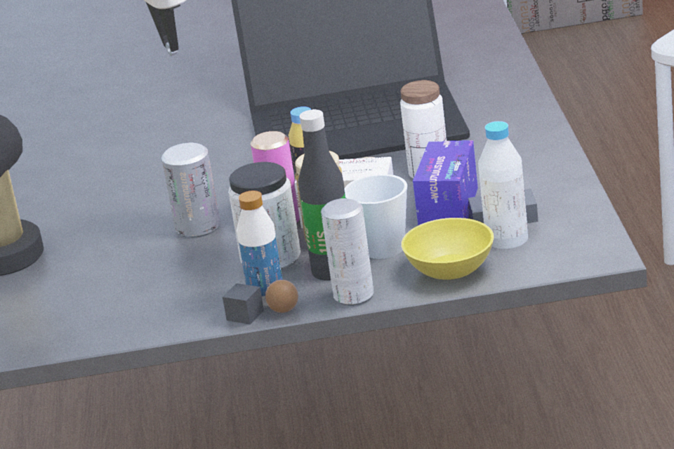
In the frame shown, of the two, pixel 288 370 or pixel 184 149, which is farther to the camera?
pixel 288 370

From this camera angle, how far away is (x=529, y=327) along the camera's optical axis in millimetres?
3404

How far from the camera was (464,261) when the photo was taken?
7.616 ft

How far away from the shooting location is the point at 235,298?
232.2 cm

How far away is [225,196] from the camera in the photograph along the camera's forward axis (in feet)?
8.757

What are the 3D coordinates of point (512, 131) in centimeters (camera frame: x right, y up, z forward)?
(26.8, 14.2, 274.4)

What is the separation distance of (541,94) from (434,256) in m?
0.539

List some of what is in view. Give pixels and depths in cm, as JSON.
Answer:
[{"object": "ball", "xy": [281, 296], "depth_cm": 232.0}, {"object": "cup", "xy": [381, 212], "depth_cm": 239.7}]

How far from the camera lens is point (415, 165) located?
8.585 ft

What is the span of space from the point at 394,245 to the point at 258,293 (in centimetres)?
21.2

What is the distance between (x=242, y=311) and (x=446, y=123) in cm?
59.5

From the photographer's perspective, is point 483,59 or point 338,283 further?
point 483,59

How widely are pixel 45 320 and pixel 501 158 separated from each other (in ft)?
2.115

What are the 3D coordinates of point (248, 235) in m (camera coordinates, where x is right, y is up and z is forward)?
(-0.115, -0.014, 2.321)

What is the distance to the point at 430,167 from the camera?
2.497 m

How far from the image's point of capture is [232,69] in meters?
3.106

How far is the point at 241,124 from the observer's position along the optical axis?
9.495ft

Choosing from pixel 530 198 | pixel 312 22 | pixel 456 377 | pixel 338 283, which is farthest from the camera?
pixel 456 377
